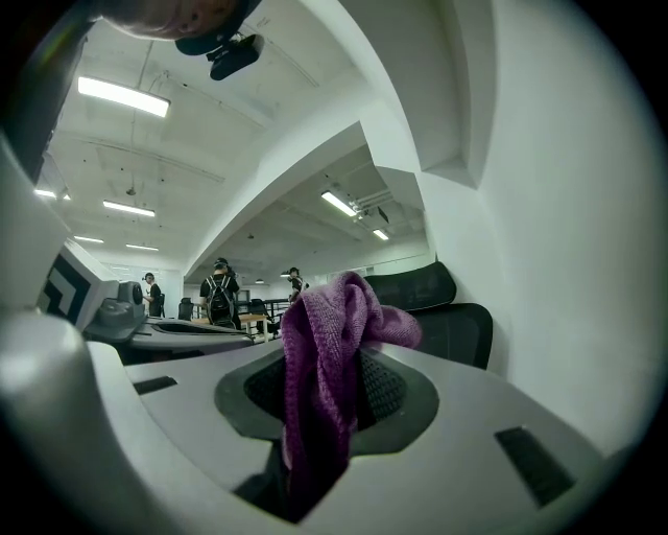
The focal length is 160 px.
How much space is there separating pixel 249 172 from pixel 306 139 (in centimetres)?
108.2

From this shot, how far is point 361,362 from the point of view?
3.47 inches

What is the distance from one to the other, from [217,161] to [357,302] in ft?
11.514

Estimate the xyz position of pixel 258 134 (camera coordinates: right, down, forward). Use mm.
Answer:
(-1094, -1986, 1871)

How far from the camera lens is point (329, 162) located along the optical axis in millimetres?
1208

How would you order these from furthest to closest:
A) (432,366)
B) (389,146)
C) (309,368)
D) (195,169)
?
(195,169) → (389,146) → (309,368) → (432,366)

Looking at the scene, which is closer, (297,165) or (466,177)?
(466,177)

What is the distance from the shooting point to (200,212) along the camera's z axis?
3.261m

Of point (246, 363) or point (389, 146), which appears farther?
point (389, 146)

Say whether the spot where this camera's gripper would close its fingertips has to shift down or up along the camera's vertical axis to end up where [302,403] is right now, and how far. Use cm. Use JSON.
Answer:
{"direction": "down", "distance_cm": 3.5}

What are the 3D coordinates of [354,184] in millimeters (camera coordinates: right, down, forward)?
(492, -1691, 3075)

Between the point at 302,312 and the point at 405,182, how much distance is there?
2.544ft

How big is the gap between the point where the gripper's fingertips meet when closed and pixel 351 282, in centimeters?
4.7

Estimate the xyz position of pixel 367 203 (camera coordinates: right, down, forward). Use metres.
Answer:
(0.784, -1.314, 3.168)

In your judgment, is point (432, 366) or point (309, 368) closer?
point (432, 366)

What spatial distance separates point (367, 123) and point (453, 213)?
27.68 inches

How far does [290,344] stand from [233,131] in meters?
3.042

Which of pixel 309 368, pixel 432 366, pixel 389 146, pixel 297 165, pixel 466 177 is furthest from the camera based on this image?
pixel 297 165

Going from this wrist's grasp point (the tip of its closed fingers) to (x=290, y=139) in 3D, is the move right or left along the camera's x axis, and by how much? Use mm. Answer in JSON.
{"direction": "left", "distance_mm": 391}

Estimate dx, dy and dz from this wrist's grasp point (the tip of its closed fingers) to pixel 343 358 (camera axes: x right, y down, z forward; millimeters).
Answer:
(15, 3, -19)

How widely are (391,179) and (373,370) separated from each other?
820mm

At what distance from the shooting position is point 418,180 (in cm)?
55.1

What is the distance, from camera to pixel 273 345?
3.59 inches

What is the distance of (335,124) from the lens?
0.979 metres

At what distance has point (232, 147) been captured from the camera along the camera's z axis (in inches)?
79.85

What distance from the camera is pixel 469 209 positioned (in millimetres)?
432

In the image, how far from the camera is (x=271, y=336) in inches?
127.72
